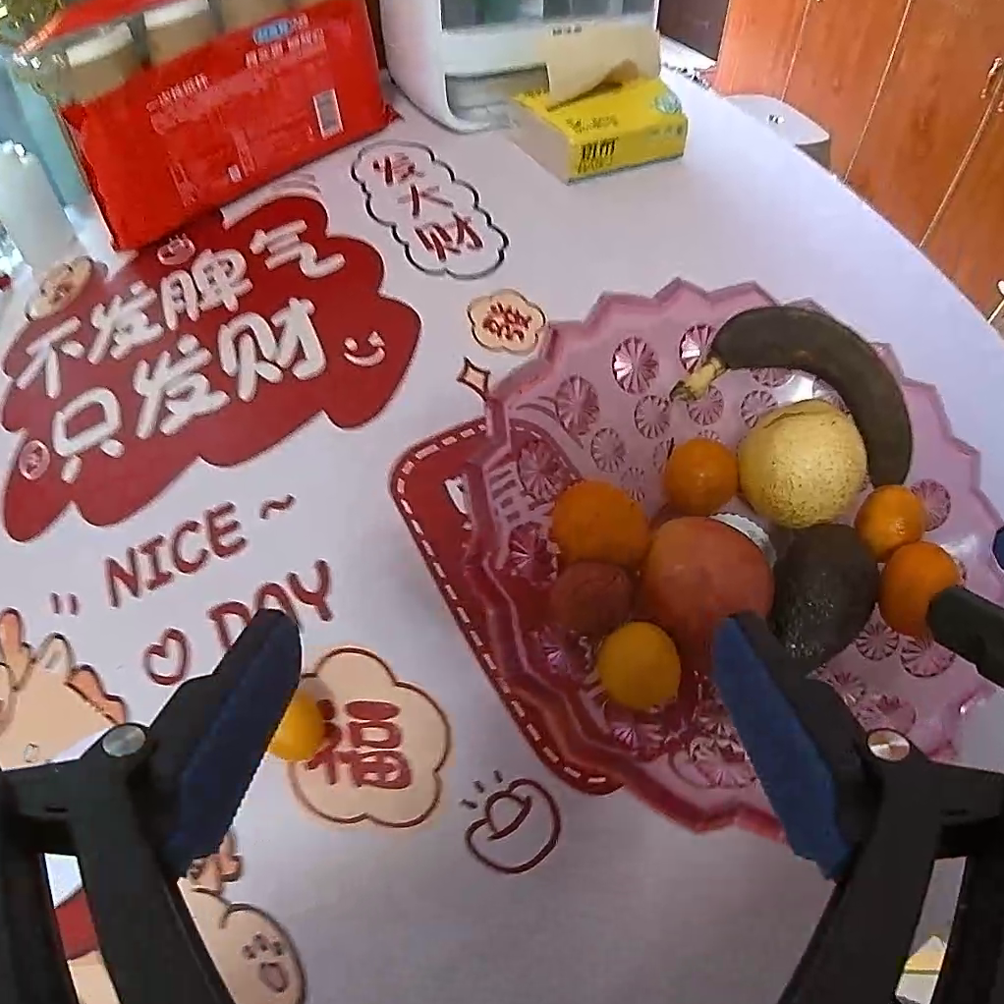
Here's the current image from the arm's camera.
Which vertical edge of the picture, right or left, is furthest from the avocado located at (823, 594)?
A. right
B. left
B
In a horizontally mirrored copy of this shot, the dark banana located at (848, 373) sits on which side of the dark red fruit located at (592, 599), right or left?
A. left
B. right
A
If the dark banana located at (848, 373) and the dark red fruit located at (592, 599) were both pushed leftward across the camera's view, which of the dark red fruit located at (592, 599) or the dark banana located at (848, 373) would be in the lead?
A. the dark banana
B. the dark red fruit
B
